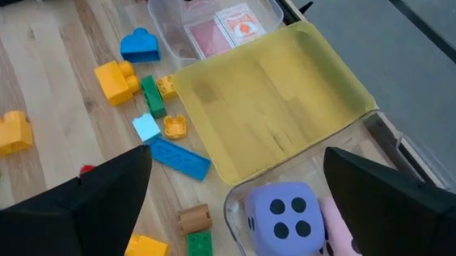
Input: Along the approach direction, how far is the orange block at [2, 137] past the fingertips? In cm, please. Round it. Number only.
Output: 25
Input: Which way should the end effector shift to line up with the blue block at [170, 154], left or right?
Output: left
Input: Please report the left/right offset of the orange block at [2, 137] from the gripper. In cm, please. Round it. Number only. Positive means left.
Output: +32
Input: If the gripper moves 20 cm in the direction it points, is it still short of the green block at [150, 90], or not?
Output: yes
